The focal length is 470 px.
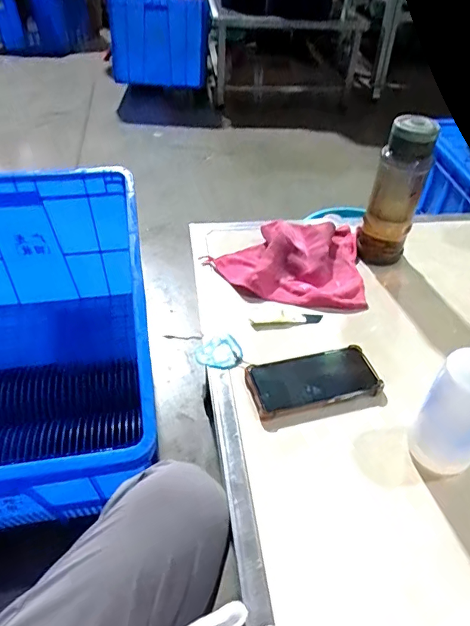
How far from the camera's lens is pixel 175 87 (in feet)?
8.180

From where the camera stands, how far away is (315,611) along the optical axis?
16.97 inches

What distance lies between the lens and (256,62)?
2528 millimetres

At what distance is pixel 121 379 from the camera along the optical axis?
3.042 feet

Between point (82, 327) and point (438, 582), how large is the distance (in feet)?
3.410

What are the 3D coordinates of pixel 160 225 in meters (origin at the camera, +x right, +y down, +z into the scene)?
(-0.269, -0.317, 1.709)

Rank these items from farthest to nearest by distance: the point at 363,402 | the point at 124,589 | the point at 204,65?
the point at 204,65 → the point at 363,402 → the point at 124,589

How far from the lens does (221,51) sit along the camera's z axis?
250.6 centimetres

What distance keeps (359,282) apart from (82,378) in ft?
1.822

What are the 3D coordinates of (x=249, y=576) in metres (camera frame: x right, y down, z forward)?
(0.013, 0.243, 0.433)

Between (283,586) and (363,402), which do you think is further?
(363,402)

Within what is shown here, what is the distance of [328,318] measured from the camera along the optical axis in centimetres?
69.1

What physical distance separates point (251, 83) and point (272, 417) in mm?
2495

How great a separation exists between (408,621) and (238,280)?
478mm

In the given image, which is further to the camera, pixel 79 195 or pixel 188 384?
pixel 188 384

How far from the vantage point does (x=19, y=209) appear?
967 mm

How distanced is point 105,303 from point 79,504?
1.897 ft

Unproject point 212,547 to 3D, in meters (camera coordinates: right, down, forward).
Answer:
(-0.021, 0.222, 0.447)

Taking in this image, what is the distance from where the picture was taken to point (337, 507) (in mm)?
493

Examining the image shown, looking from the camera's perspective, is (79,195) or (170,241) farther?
(170,241)

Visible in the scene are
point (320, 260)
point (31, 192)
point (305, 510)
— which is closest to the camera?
point (305, 510)

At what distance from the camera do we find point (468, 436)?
46.4cm

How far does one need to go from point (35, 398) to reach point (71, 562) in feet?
1.695
